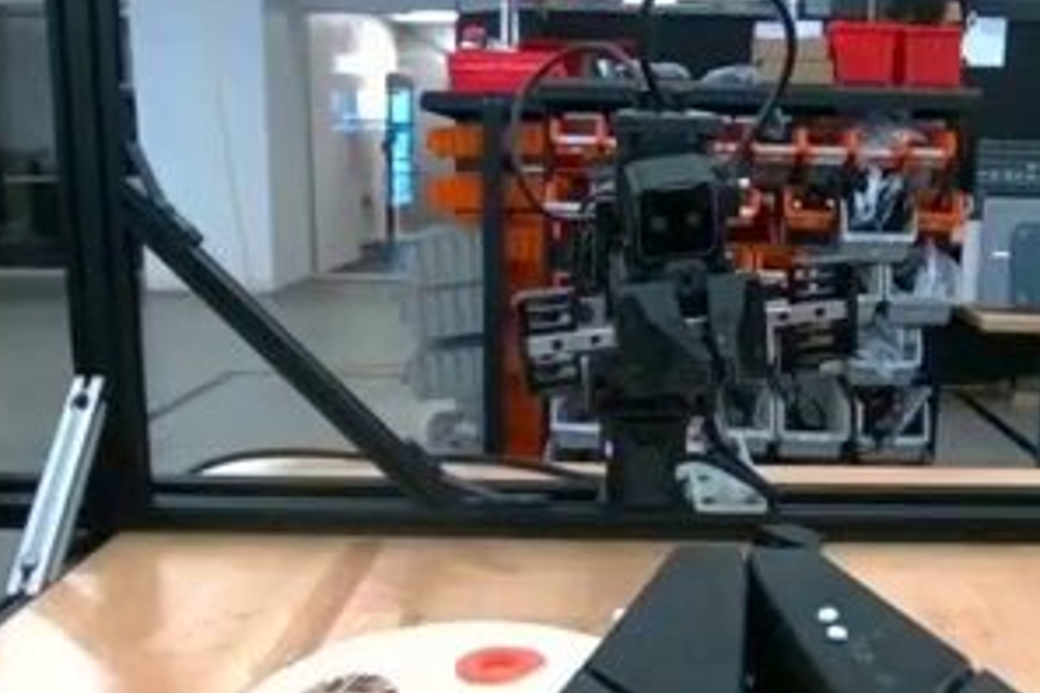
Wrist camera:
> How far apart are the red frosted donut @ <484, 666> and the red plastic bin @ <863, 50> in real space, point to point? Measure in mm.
1948
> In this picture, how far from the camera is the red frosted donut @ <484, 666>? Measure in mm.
534
